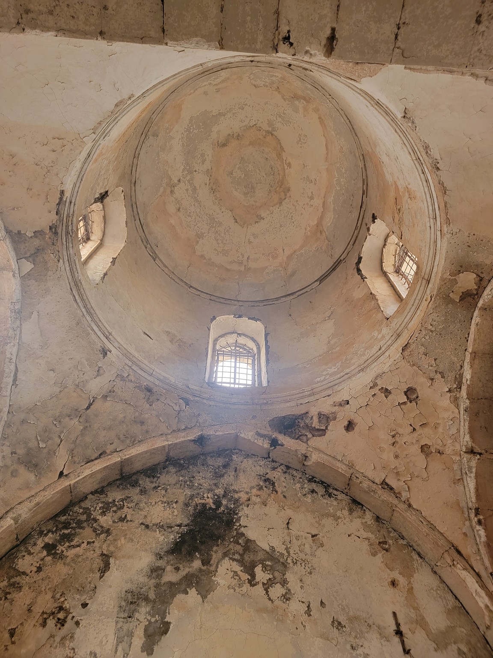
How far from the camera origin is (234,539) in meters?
5.21

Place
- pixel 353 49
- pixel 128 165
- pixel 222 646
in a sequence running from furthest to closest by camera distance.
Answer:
pixel 128 165
pixel 222 646
pixel 353 49

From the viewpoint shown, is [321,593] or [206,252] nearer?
[321,593]

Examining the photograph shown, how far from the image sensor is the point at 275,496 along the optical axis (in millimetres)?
5770

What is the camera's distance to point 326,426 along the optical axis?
6105mm

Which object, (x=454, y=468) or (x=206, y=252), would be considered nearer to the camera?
(x=454, y=468)

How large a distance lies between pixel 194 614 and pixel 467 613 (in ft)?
9.95

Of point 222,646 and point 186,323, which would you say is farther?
point 186,323

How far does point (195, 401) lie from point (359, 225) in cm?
409

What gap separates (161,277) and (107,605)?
503 cm

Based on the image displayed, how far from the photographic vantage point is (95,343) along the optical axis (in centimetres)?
593

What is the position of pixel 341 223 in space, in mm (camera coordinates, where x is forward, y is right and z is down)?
(7723, 1733, -1920)

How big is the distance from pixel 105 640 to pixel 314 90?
816 centimetres

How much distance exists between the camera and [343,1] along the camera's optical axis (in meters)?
3.12

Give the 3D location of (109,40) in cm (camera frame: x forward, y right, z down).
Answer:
(311, -100, -211)

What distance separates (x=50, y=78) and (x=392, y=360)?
511 centimetres

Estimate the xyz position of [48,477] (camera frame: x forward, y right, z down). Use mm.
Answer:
(5223, -2436, 1830)

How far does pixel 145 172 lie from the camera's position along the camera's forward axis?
7613 millimetres

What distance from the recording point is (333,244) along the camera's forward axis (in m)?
7.81

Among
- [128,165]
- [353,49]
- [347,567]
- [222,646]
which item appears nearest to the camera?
[353,49]

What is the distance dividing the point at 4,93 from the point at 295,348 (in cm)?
518

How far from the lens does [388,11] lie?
3.11m

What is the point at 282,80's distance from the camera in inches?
291
